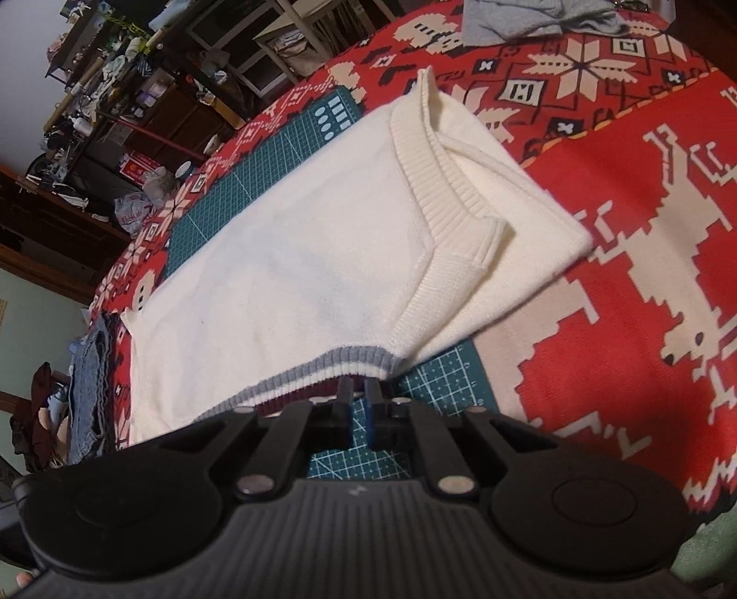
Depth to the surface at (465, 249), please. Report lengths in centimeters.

17.0

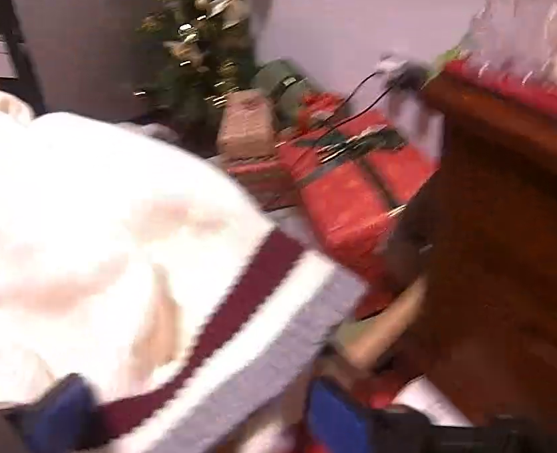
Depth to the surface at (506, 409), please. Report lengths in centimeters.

56.5

